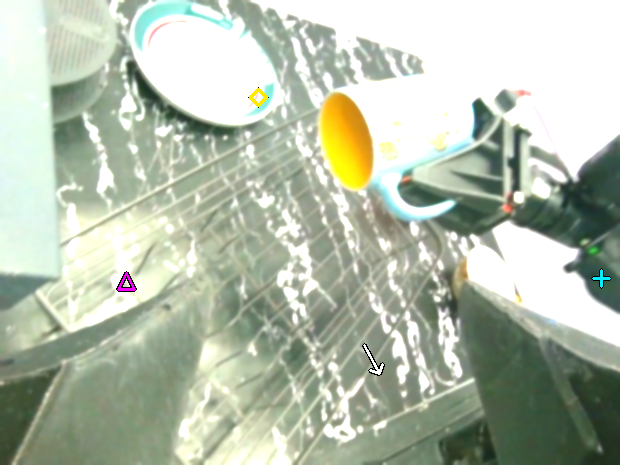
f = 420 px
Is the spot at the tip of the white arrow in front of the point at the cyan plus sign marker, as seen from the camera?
No.
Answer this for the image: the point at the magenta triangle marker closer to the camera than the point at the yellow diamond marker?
Yes.
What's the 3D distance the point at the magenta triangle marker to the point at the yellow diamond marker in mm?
322mm or so.
